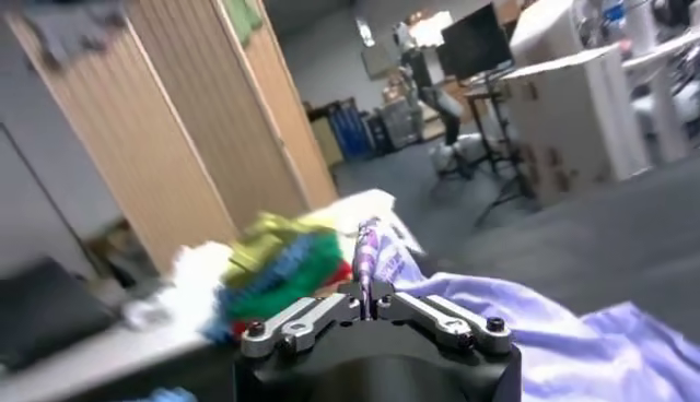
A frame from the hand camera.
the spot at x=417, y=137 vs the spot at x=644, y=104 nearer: The spot at x=644, y=104.
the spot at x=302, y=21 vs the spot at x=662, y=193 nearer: The spot at x=662, y=193.
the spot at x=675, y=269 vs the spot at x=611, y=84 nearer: The spot at x=675, y=269.
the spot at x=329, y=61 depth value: 23 ft.
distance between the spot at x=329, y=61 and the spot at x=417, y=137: 8 ft.
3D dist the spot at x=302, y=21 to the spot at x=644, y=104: 20 ft.
